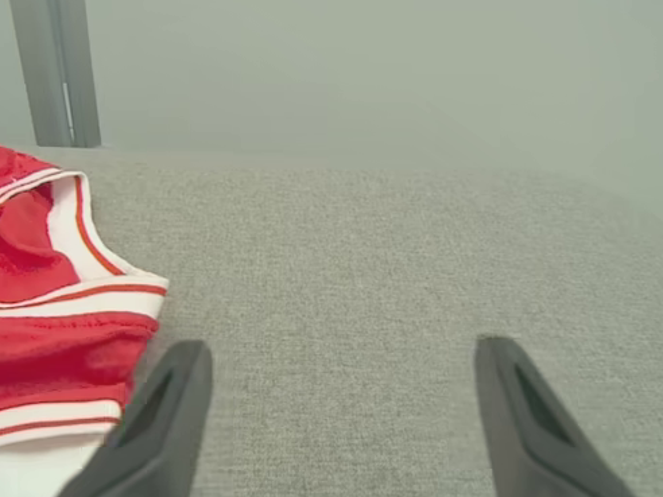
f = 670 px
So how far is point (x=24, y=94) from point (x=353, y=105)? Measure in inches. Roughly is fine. 14
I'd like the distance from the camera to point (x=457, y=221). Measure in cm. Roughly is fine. 40
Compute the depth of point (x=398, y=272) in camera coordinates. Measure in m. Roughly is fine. 0.34
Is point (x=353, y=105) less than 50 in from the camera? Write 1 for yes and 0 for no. 1
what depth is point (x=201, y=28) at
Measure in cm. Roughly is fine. 71
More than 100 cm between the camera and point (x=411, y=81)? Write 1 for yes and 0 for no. 0
